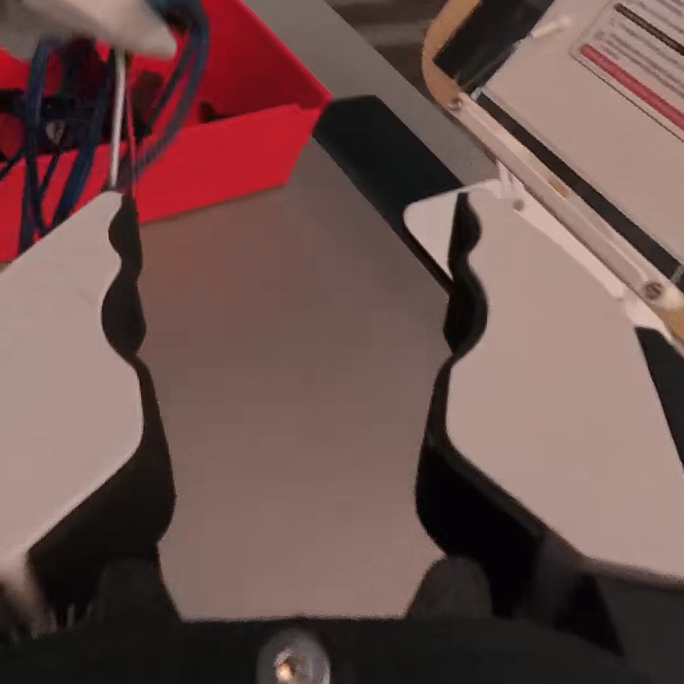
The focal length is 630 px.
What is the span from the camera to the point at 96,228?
109mm

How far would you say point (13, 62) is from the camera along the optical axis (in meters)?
0.497

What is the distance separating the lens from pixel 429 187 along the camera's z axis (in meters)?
0.623

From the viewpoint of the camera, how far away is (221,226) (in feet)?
1.689

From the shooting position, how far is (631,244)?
414mm

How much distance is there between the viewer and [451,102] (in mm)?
463

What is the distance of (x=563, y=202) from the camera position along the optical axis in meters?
0.424

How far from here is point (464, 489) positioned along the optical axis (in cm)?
7.4

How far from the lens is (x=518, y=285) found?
3.97 inches
